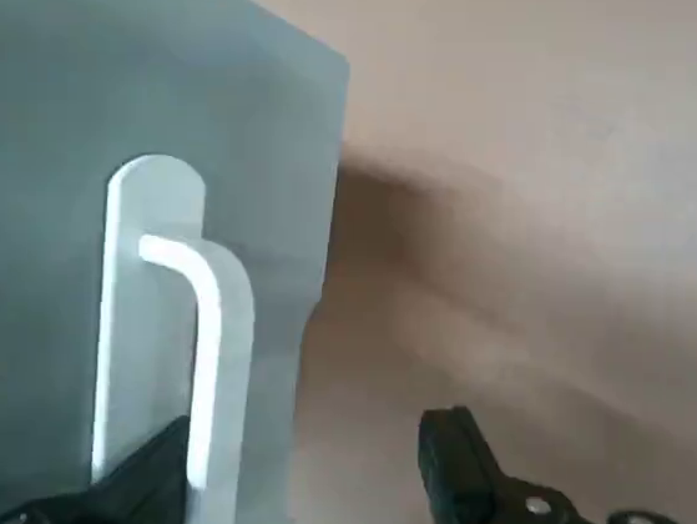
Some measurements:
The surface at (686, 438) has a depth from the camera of 10.7 inches.
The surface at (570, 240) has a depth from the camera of 11.8 inches.
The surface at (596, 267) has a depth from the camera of 11.6 inches.
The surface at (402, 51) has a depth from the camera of 14.0 inches.
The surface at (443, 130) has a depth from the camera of 13.4 inches.
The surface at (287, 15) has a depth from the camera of 16.1 inches.
